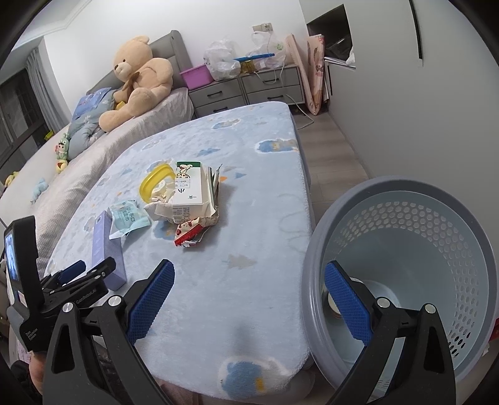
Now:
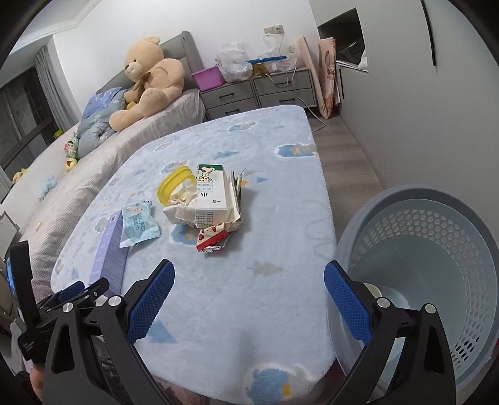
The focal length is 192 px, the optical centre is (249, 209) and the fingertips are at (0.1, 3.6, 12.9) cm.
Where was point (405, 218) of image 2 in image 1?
[388, 210]
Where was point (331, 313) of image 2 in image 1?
[305, 307]
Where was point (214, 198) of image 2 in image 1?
[190, 193]
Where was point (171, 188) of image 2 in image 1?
[153, 186]
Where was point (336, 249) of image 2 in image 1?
[310, 241]
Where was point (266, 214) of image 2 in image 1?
[243, 208]
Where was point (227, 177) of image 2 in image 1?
[204, 173]
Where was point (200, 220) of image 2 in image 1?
[176, 216]
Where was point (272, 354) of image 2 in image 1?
[245, 347]
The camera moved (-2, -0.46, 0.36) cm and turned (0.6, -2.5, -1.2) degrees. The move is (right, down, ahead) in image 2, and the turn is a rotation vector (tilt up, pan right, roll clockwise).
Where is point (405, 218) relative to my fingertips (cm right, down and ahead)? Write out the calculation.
Same point in image 1: (388, 210)
Lens distortion: too large to triangulate
Estimated depth ~ 20.8 cm
Right of the camera ~ 22.4 cm
Down from the camera ~ 1.3 cm
Offset = (right, down, depth) - fingertips = (22.4, 1.3, 20.8) - (0.1, 3.6, 12.9) = (22.3, -2.3, 7.9) cm
Between the fingers? no
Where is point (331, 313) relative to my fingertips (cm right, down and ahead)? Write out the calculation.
Same point in image 1: (305, 307)
Lens distortion: too large to triangulate
Estimated depth ~ 13.1 cm
Right of the camera ~ 6.8 cm
Down from the camera ~ 8.7 cm
Offset = (right, down, depth) - fingertips = (6.8, 8.7, 13.1) - (0.1, 3.6, 12.9) = (6.7, 5.1, 0.2) cm
Between the fingers? no
